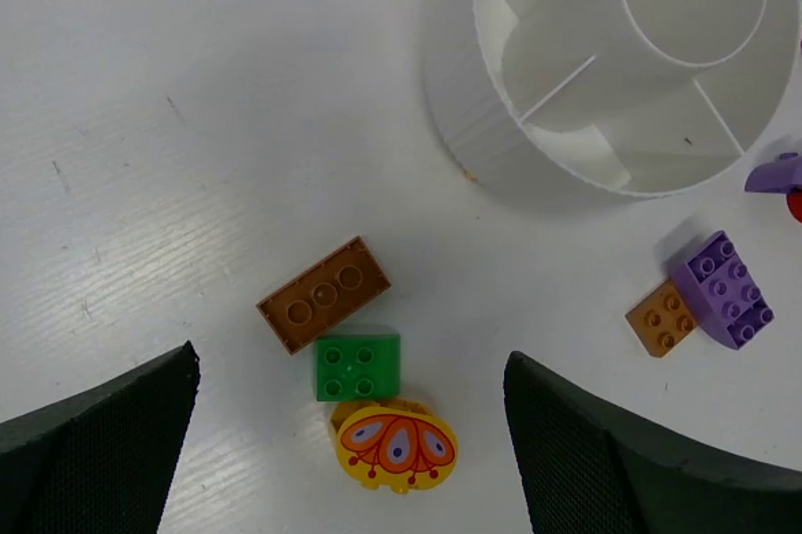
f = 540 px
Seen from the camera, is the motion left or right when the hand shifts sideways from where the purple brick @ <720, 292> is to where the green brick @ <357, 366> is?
left
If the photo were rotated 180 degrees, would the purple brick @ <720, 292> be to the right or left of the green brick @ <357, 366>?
left
